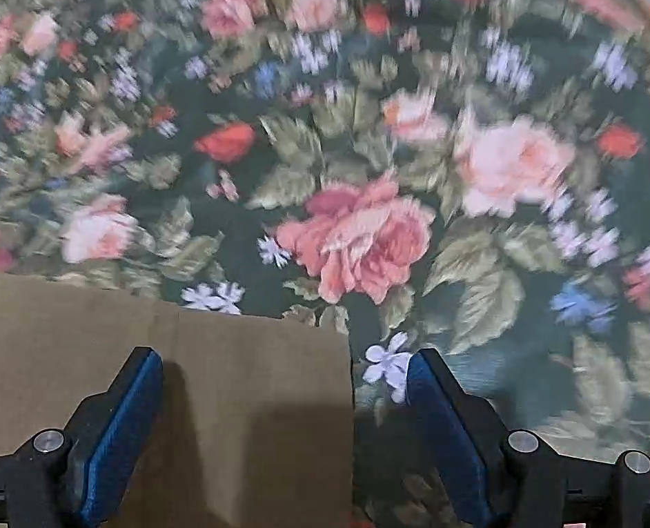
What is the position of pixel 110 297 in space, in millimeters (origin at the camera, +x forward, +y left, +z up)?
(128, 70, -12)

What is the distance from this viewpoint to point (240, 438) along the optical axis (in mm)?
123

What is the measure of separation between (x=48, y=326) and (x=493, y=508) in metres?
0.130

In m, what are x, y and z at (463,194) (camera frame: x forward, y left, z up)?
(0.174, -0.059, 0.029)

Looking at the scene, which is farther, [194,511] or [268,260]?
[268,260]

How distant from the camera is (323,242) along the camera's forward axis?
0.177 metres

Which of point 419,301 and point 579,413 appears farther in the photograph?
point 419,301

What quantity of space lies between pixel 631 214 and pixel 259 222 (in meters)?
0.162

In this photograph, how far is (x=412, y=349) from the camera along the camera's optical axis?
0.493ft

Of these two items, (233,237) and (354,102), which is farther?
(354,102)

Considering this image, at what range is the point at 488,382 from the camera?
0.139 meters

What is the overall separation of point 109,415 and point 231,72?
0.232m

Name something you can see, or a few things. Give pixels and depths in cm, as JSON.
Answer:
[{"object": "pants", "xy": [20, 346], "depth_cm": 10.6}]

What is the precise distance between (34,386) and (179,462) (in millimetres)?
50

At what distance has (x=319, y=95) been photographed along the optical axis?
21.8cm

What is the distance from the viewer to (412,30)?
0.219 m

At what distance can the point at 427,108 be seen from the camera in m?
0.198

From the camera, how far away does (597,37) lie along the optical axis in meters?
0.174
